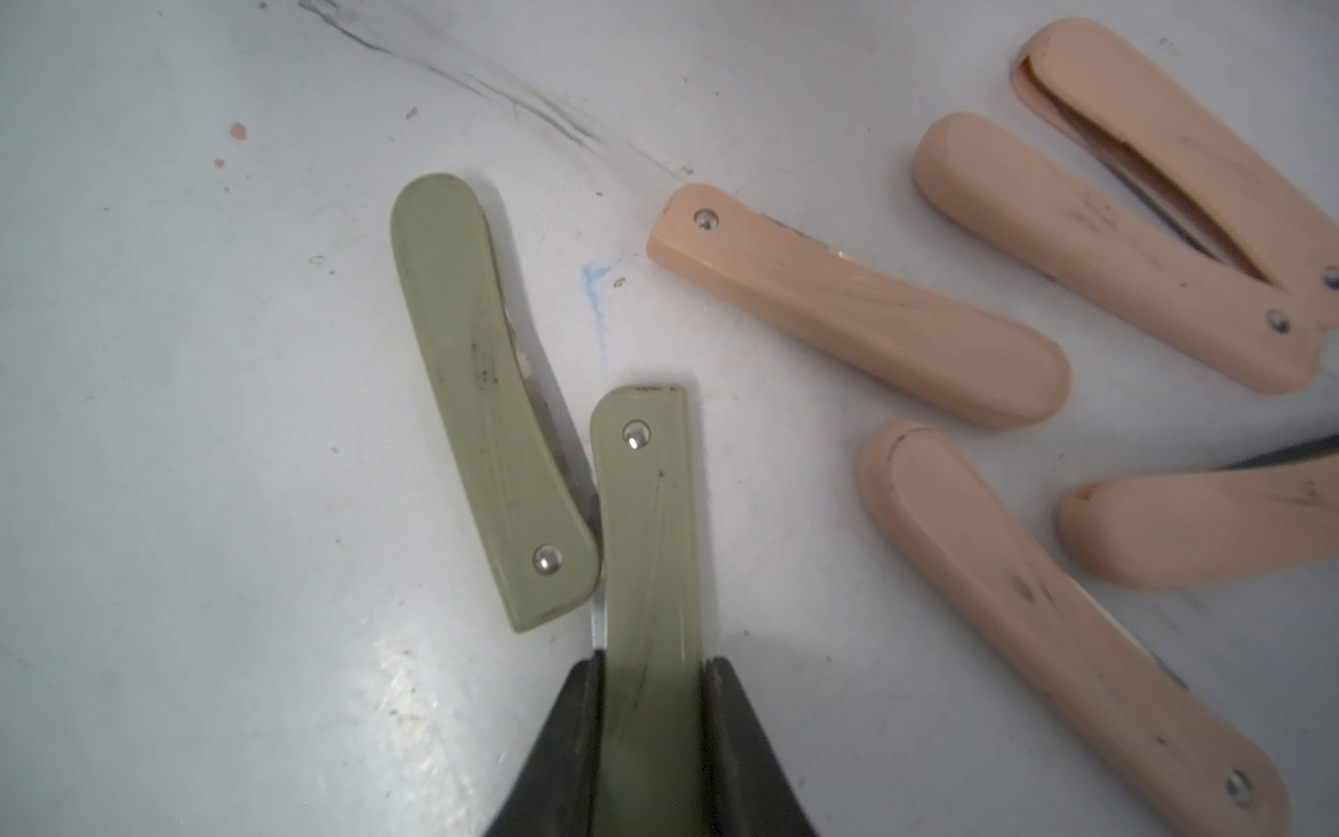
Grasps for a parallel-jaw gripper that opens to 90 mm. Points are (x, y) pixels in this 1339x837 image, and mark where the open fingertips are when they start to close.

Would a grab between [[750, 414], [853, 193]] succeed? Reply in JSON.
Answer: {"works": true}

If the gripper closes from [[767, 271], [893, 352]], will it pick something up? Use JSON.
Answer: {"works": false, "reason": "too_narrow"}

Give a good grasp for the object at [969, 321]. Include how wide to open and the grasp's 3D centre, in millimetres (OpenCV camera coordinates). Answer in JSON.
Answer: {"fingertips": [[817, 400], [864, 238]], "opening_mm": 42, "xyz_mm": [46, -23, 114]}

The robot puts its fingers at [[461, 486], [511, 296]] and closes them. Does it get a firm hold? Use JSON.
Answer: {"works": false, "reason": "too_narrow"}

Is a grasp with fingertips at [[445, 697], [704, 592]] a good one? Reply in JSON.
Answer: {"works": false, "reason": "slips"}

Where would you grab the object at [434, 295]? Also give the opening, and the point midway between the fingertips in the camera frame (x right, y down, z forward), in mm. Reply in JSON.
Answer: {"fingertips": [[395, 423], [575, 352]], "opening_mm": 43, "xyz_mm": [-38, -7, 107]}

